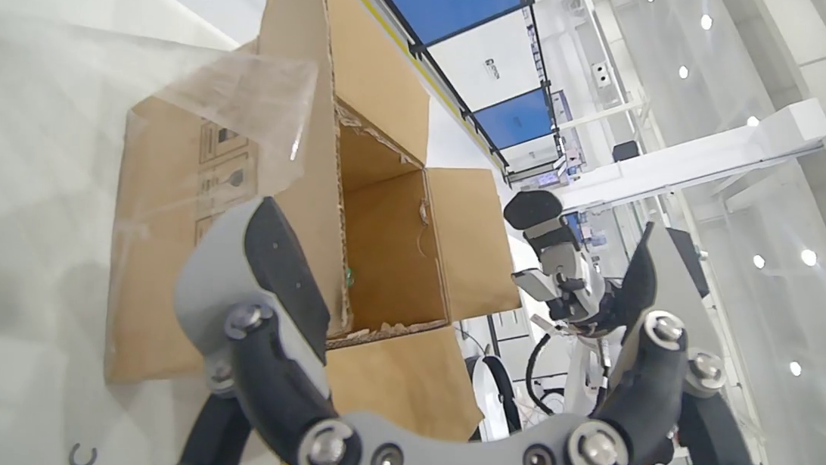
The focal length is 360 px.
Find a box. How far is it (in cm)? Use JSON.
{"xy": [420, 235], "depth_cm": 52.3}
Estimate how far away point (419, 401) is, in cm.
33.7
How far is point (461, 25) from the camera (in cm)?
324.8
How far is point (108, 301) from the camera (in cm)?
26.6
